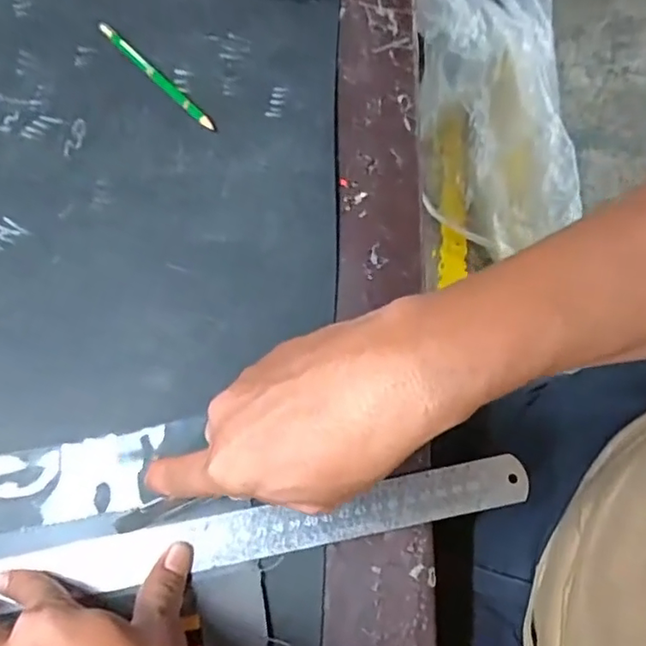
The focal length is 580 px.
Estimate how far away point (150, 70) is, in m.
0.44
